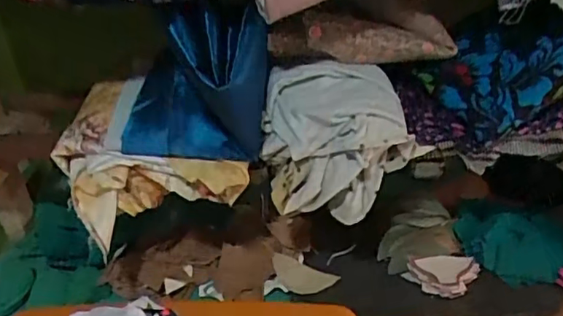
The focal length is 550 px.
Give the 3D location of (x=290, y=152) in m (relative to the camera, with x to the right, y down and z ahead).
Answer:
(0.012, -0.007, 0.716)

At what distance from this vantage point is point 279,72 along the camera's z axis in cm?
73.6

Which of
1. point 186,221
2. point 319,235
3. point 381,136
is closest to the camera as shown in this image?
point 381,136

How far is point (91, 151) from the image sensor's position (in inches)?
27.98

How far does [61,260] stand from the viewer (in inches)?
36.65

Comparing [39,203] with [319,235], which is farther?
[39,203]

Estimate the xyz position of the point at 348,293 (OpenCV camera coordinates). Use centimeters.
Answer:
(10.8, 21.7, 88.8)

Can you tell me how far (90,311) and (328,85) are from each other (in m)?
0.44

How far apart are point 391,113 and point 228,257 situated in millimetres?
378

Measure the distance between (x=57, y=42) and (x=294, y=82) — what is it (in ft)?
1.12

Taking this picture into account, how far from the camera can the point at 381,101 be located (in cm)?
72.1

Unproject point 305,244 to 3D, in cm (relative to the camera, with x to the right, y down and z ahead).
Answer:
(3.9, 14.3, 90.9)

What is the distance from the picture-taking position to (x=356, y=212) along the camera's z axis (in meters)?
0.74

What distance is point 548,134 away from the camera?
0.74 m

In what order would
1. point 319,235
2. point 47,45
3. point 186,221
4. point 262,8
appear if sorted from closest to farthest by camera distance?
point 262,8, point 47,45, point 319,235, point 186,221

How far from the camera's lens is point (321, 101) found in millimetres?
710

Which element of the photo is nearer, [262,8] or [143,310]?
[262,8]

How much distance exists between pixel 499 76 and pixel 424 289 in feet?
1.12

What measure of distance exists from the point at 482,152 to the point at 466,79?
101 mm

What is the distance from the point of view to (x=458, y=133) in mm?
715

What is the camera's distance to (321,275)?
0.90 m

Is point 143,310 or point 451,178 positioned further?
point 451,178

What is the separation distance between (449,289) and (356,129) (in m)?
0.32
